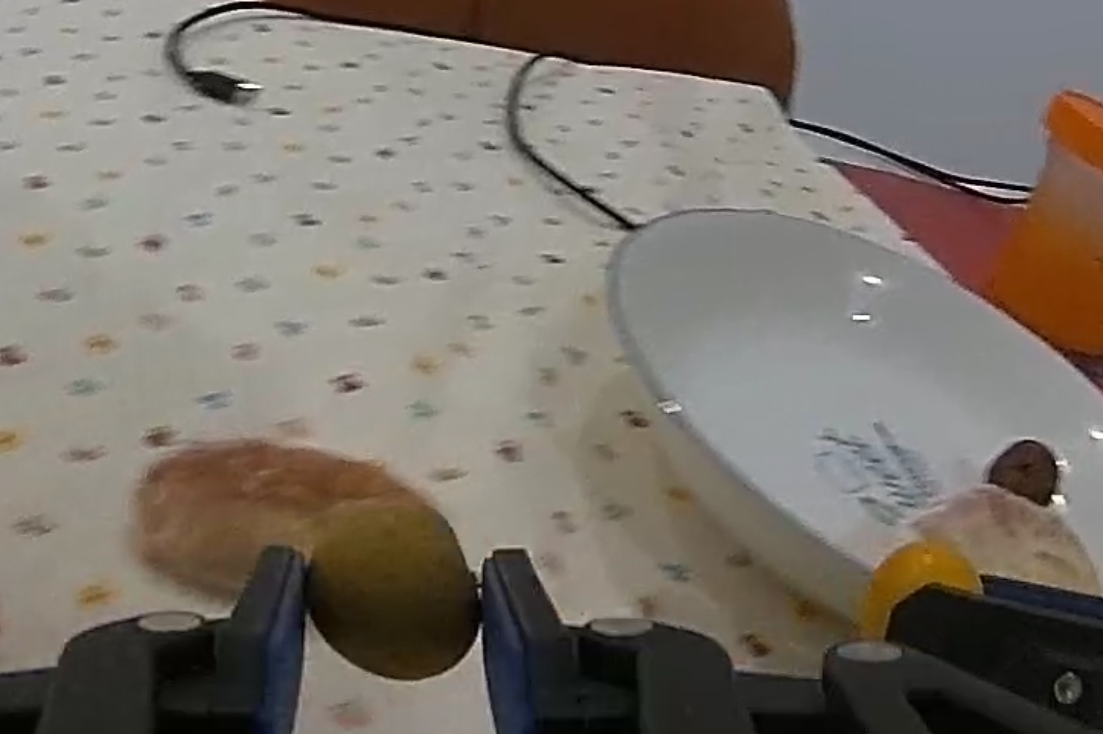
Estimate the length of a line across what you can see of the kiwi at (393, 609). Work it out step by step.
Actual size ≈ 2.5 cm
Opposite edges: (382, 498), (401, 681)
Apparent size = √((401 - 382)² + (681 - 498)²) = 184 px
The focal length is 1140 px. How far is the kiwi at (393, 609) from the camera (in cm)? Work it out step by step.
Distance = focal length · actual size / apparent size = 1140 · 2.5 / 184 = 15.5 cm
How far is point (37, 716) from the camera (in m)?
0.090
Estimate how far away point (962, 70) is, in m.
1.119
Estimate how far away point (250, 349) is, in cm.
30.3
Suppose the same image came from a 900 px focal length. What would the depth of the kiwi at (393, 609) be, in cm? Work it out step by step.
Distance = focal length · actual size / apparent size = 900 · 2.5 / 184 = 12.2 cm
